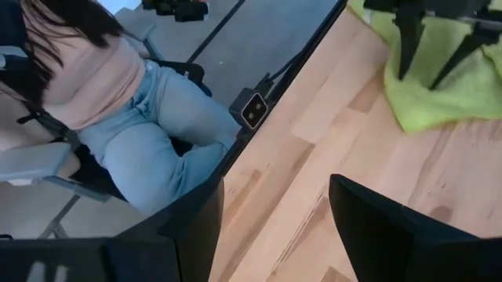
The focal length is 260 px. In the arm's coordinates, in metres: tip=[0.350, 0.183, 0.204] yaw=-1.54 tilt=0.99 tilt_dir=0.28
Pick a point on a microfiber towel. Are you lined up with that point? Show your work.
Microfiber towel: at (466, 98)
Where the gripper would land if it went straight down: (332, 260)
Gap right in the picture ≈ 0.185 m
Gap up in the picture ≈ 0.166 m
Picture right, in the arm's axes = (cos(yaw), sin(yaw)) = (cos(-1.54), sin(-1.54)) = (0.031, -1.000)
Picture up, in the arm's axes = (-sin(yaw), cos(yaw)) = (1.000, 0.031)
Move = gap right × picture right + gap up × picture up = 0.185 × (0.031, -1.000) + 0.166 × (1.000, 0.031) = (0.172, -0.180) m
Goal = tip + move = (0.350, 0.183) + (0.172, -0.180) = (0.522, 0.003) m
Length of the move = √(0.172² + (-0.180)²) = 0.249 m
Lined up (within 0.02 m)? 0.249 ≥ 0.02, so no
